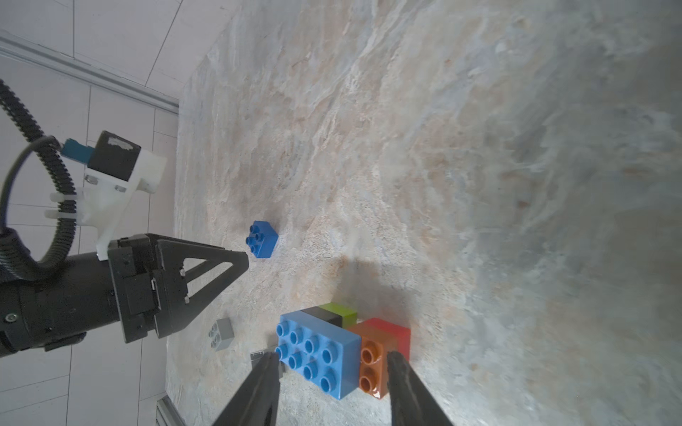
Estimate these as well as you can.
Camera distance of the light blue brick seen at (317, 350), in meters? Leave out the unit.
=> 0.158
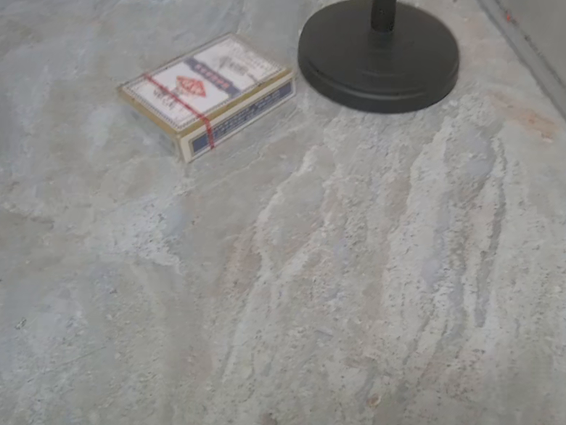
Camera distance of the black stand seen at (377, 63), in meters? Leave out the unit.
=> 0.335
